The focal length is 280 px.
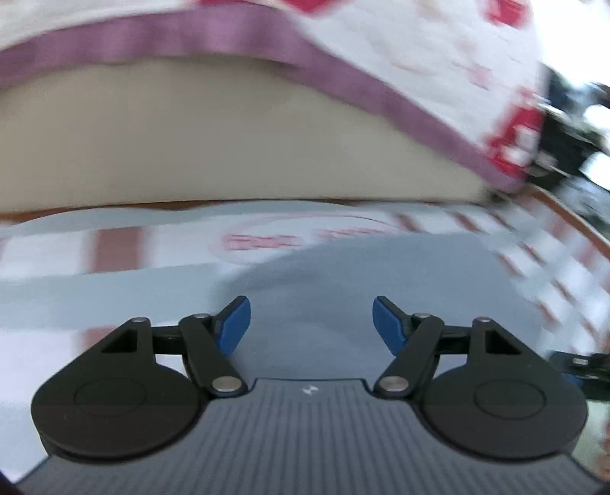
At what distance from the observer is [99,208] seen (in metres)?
0.264

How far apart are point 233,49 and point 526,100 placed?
477 millimetres

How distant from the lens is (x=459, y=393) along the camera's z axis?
0.053m

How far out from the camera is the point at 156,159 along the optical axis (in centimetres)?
27.1

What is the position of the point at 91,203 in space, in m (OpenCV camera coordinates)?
(-0.262, -0.049, 0.269)

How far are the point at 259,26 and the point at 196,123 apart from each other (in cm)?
12.0

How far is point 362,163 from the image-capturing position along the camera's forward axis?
359 millimetres

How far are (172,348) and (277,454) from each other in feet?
0.203

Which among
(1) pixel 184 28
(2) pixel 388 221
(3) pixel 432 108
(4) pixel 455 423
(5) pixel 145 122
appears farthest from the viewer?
(2) pixel 388 221

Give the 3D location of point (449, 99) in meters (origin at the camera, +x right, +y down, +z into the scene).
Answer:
(0.193, -0.197, 0.318)

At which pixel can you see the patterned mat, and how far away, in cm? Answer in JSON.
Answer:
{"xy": [126, 244], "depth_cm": 24.1}

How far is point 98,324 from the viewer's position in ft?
0.543

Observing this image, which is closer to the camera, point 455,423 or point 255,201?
point 455,423

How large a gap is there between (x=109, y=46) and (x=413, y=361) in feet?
1.046

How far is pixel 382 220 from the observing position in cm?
41.7

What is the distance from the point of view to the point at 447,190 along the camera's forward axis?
1.445 feet

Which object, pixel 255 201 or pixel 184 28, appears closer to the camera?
pixel 184 28

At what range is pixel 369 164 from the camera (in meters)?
0.364
